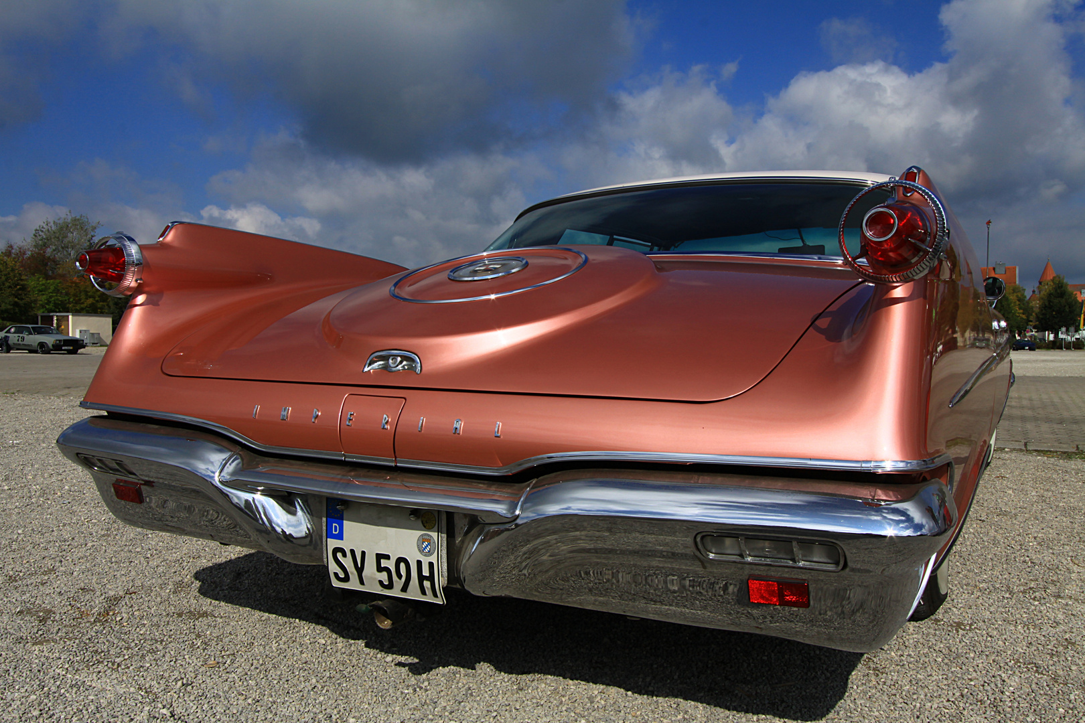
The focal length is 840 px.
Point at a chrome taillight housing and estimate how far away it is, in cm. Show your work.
Pixel: (899, 233)
Endpoints: (864, 278), (930, 191)
Span in the image = √((930 − 864)² + (278 − 191)²) = 109 px
Physical span ≈ 21.2 cm
Depth = focal length × physical span ÷ span in the image = 840 × 21.2 ÷ 109 = 163.4 cm
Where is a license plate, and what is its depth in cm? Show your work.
Pixel: (386, 549)
Endpoints: (328, 529), (444, 569)
Span in the image = √((444 − 328)² + (569 − 529)²) = 123 px
Physical span ≈ 27.0 cm
Depth = focal length × physical span ÷ span in the image = 840 × 27.0 ÷ 123 = 184.4 cm
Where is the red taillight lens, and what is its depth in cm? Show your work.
Pixel: (895, 234)
Endpoints: (862, 234), (929, 233)
Span in the image = √((929 − 862)² + (234 − 233)²) = 67 px
Physical span ≈ 12.9 cm
Depth = focal length × physical span ÷ span in the image = 840 × 12.9 ÷ 67 = 161.7 cm
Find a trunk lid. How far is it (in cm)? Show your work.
Pixel: (537, 327)
Endpoints: (168, 355), (852, 284)
Span in the image = √((852 − 168)² + (355 − 284)²) = 688 px
Physical span ≈ 157.5 cm
Depth = focal length × physical span ÷ span in the image = 840 × 157.5 ÷ 688 = 192.3 cm
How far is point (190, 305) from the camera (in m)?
2.435
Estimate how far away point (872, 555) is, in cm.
146.3
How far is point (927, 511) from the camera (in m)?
1.471
